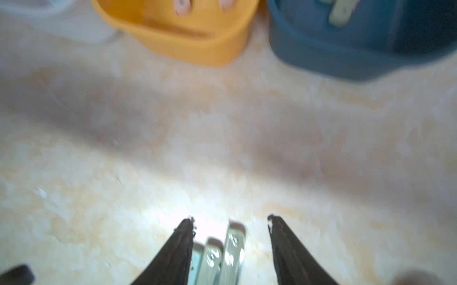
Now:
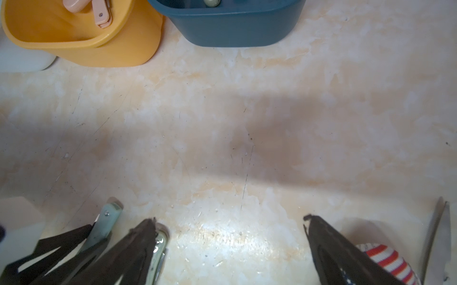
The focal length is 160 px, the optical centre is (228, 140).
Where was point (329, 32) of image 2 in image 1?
[417, 84]
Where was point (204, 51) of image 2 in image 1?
[287, 70]
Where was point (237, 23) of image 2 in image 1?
[356, 62]
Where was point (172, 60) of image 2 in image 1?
[251, 71]
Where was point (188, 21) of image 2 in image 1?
[308, 47]
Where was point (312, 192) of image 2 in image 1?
[376, 235]
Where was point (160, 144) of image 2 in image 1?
[226, 154]
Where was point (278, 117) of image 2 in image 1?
[354, 155]
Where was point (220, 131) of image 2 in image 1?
[292, 156]
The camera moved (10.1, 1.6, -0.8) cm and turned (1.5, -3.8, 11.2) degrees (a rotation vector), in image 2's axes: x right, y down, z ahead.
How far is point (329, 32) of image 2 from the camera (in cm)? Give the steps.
In image 1: (417, 84)
Lens distortion: small, but non-square pixels can throw off triangulation
Depth by eye: about 18.1 cm
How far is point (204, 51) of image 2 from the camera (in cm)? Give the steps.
In image 1: (287, 70)
Lens distortion: small, but non-square pixels can throw off triangulation
Depth by eye: about 20.5 cm
